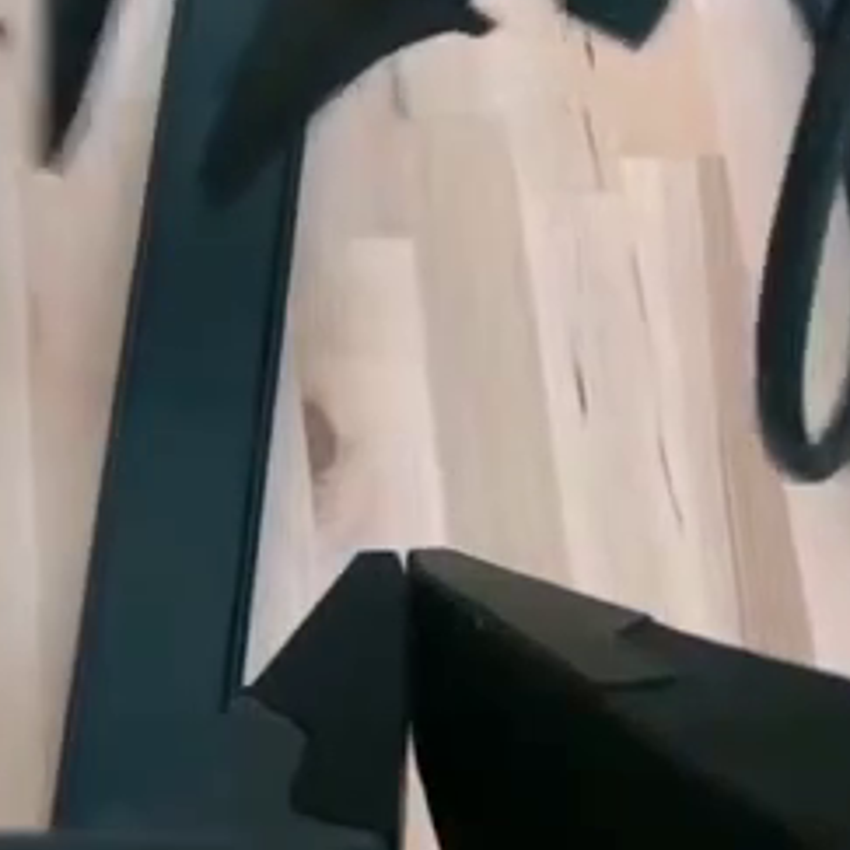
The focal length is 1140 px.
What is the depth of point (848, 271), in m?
0.44
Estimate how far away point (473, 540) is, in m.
0.38
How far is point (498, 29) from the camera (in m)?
0.43
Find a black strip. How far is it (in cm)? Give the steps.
Location: (197, 379)
Endpoints: (120, 383), (272, 405)
Size in the image = √((272 - 120)² + (405 - 383)²) = 154 px
Real size ≈ 5.0 cm
Depth = focal length · real size / size in the image = 1140 · 5.0 / 154 = 37.0 cm
